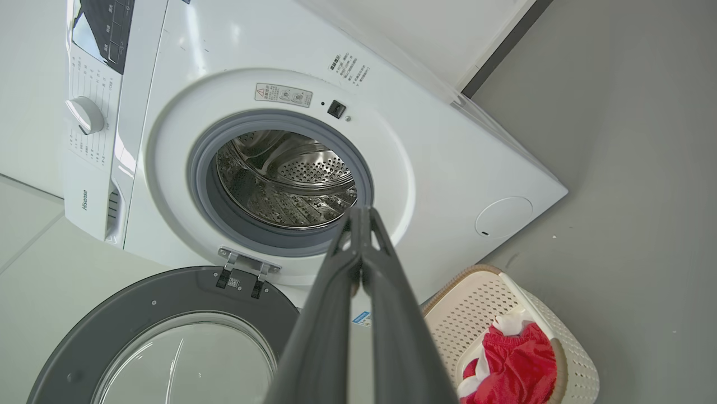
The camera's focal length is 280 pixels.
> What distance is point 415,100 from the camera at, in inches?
That's 15.7 inches.
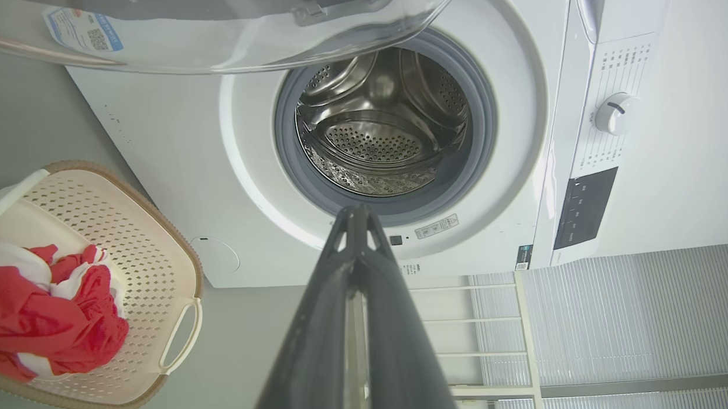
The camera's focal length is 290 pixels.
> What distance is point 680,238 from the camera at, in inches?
That's 21.9 inches.
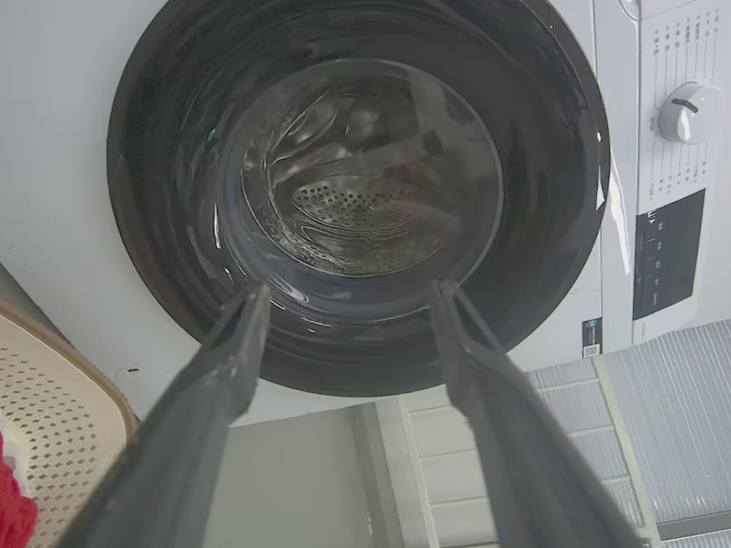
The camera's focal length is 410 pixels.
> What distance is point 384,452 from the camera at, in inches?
That's 79.3 inches.
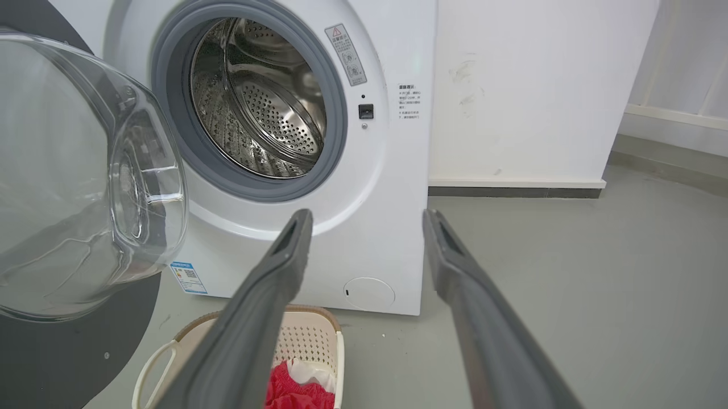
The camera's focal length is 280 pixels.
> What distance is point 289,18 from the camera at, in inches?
That's 14.9 inches.
